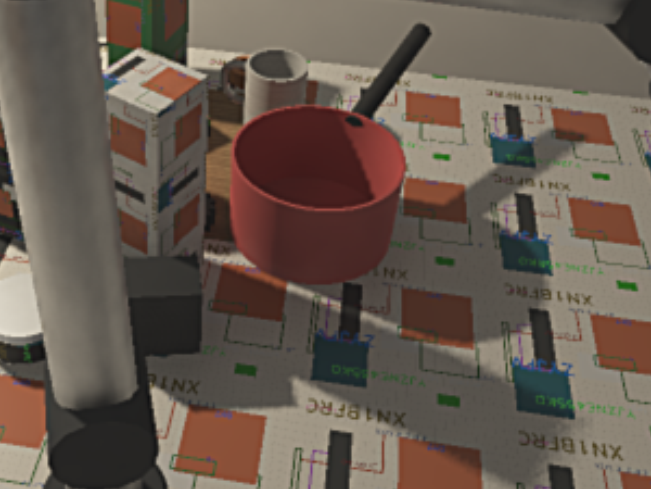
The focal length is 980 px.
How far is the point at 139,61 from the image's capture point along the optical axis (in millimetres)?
827

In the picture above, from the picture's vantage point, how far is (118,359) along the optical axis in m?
0.607

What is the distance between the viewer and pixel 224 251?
987 mm

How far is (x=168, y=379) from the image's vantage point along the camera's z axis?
33.83 inches

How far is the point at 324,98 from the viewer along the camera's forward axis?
120.7 centimetres

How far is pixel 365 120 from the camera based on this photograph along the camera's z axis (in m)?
1.012

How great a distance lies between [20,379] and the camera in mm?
840

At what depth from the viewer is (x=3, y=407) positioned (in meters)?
0.817
